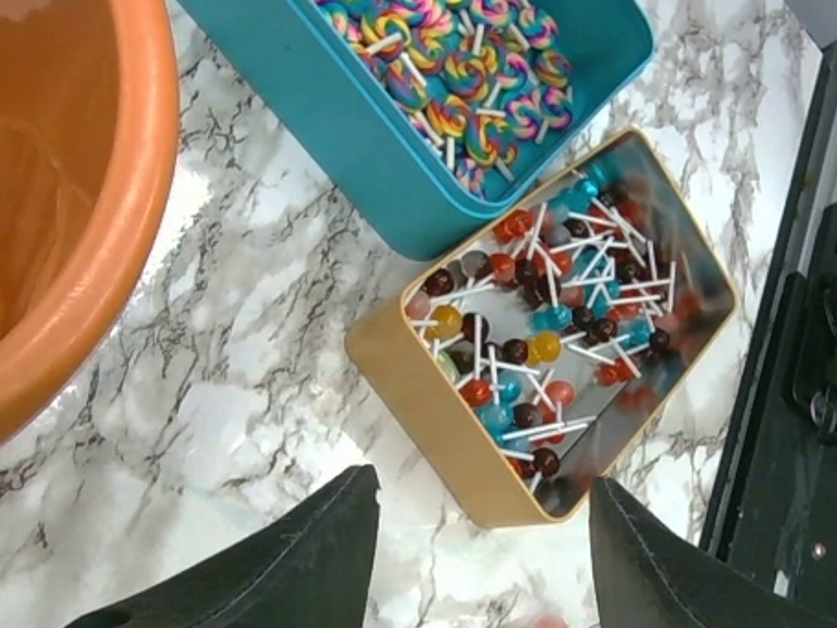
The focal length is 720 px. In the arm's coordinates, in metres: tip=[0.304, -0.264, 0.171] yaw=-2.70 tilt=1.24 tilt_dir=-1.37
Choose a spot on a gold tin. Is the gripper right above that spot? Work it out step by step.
Gold tin: at (561, 321)
Going straight down, the gripper lands at: (261, 548)
Gap right in the picture: about 0.134 m
Gap up in the picture: about 0.118 m
Picture right, in the arm's axes = (cos(yaw), sin(yaw)) = (cos(-2.70), sin(-2.70)) = (-0.904, -0.427)
Picture up, in the arm's axes = (-sin(yaw), cos(yaw)) = (0.427, -0.904)
Move = gap right * picture right + gap up * picture up = 0.134 * (-0.904, -0.427) + 0.118 * (0.427, -0.904) = (-0.071, -0.164) m
Goal = tip + move = (0.304, -0.264) + (-0.071, -0.164) = (0.233, -0.428) m
Length of the move = sqrt((-0.071)^2 + (-0.164)^2) = 0.179 m
Lined up (within 0.02 m)? 0.179 >= 0.02, so no
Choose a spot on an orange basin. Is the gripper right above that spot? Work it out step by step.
Orange basin: at (10, 174)
Going straight down, the gripper lands at: (261, 548)
Gap right in the picture: about -0.094 m
Gap up in the picture: about 0.082 m
Picture right, in the arm's axes = (cos(yaw), sin(yaw)) = (cos(-2.70), sin(-2.70)) = (-0.904, -0.427)
Picture up, in the arm's axes = (-sin(yaw), cos(yaw)) = (0.427, -0.904)
Move = gap right * picture right + gap up * picture up = -0.094 * (-0.904, -0.427) + 0.082 * (0.427, -0.904) = (0.120, -0.034) m
Goal = tip + move = (0.304, -0.264) + (0.120, -0.034) = (0.424, -0.298) m
Length of the move = sqrt(0.120^2 + (-0.034)^2) = 0.125 m
Lined up (within 0.02 m)? 0.125 >= 0.02, so no
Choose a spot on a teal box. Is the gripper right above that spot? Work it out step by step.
Teal box: at (451, 63)
Going straight down, the gripper lands at: (261, 548)
Gap right in the picture: about 0.063 m
Gap up in the picture: about 0.237 m
Picture right, in the arm's axes = (cos(yaw), sin(yaw)) = (cos(-2.70), sin(-2.70)) = (-0.904, -0.427)
Picture up, in the arm's axes = (-sin(yaw), cos(yaw)) = (0.427, -0.904)
Move = gap right * picture right + gap up * picture up = 0.063 * (-0.904, -0.427) + 0.237 * (0.427, -0.904) = (0.044, -0.241) m
Goal = tip + move = (0.304, -0.264) + (0.044, -0.241) = (0.348, -0.505) m
Length of the move = sqrt(0.044^2 + (-0.241)^2) = 0.245 m
Lined up (within 0.02 m)? 0.245 >= 0.02, so no
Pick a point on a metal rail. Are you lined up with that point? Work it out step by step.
Metal rail: at (801, 413)
Going straight down, the gripper lands at: (261, 548)
Gap right in the picture: about 0.361 m
Gap up in the picture: about 0.110 m
Picture right, in the arm's axes = (cos(yaw), sin(yaw)) = (cos(-2.70), sin(-2.70)) = (-0.904, -0.427)
Picture up, in the arm's axes = (-sin(yaw), cos(yaw)) = (0.427, -0.904)
Move = gap right * picture right + gap up * picture up = 0.361 * (-0.904, -0.427) + 0.110 * (0.427, -0.904) = (-0.279, -0.254) m
Goal = tip + move = (0.304, -0.264) + (-0.279, -0.254) = (0.025, -0.518) m
Length of the move = sqrt((-0.279)^2 + (-0.254)^2) = 0.377 m
Lined up (within 0.02 m)? 0.377 >= 0.02, so no
